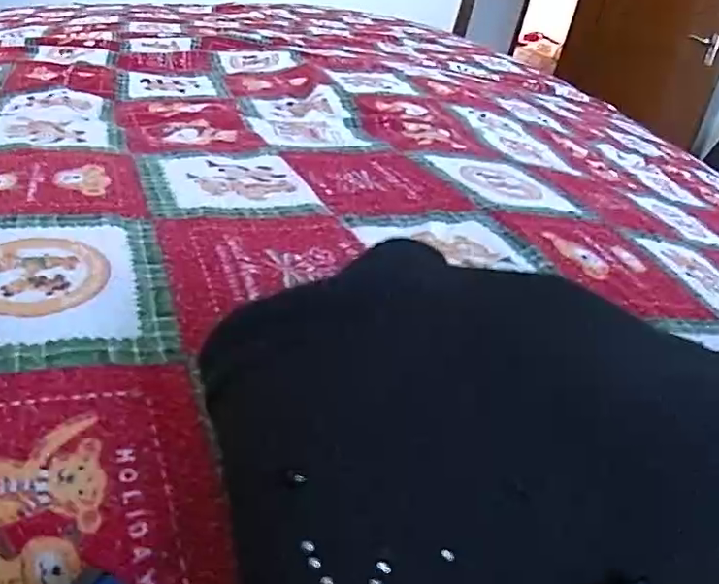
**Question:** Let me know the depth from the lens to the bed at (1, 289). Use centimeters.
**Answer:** 16.6cm

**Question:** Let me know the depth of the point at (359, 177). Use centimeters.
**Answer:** 33.1cm

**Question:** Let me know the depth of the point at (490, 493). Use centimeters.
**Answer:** 11.4cm

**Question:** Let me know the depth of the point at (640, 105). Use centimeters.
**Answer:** 250.1cm

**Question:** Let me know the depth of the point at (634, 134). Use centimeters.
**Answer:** 79.6cm

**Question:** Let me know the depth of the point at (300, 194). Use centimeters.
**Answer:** 29.3cm

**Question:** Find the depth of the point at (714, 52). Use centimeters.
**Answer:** 209.6cm

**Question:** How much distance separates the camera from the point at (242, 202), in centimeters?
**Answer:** 26.9cm

